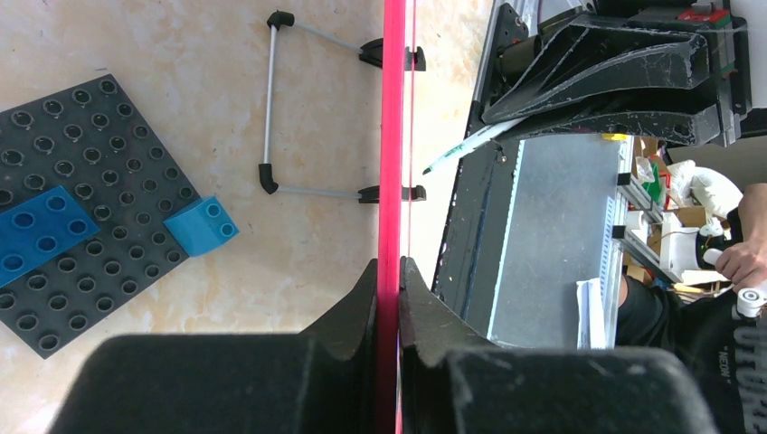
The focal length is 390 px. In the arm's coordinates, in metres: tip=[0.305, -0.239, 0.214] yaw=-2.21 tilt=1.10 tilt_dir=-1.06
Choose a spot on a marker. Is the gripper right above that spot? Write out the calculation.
Marker: pixel (491, 131)
Where the gripper would land: (229, 257)
Error right in the image ≈ 0.120 m
Error up in the image ≈ 0.087 m
Image right, in the arm's axes = (cos(yaw), sin(yaw)) = (cos(-2.21), sin(-2.21)) = (-0.597, -0.803)
Image up, in the arm's axes = (-sin(yaw), cos(yaw)) = (0.803, -0.597)
Move = error right × image right + error up × image up = 0.120 × (-0.597, -0.803) + 0.087 × (0.803, -0.597) = (-0.002, -0.148) m
New position = tip + move = (0.305, -0.239) + (-0.002, -0.148) = (0.303, -0.387) m
Length of the move = √((-0.002)² + (-0.148)²) = 0.148 m
Lined up (within 0.02 m)? 0.148 ≥ 0.02, so no
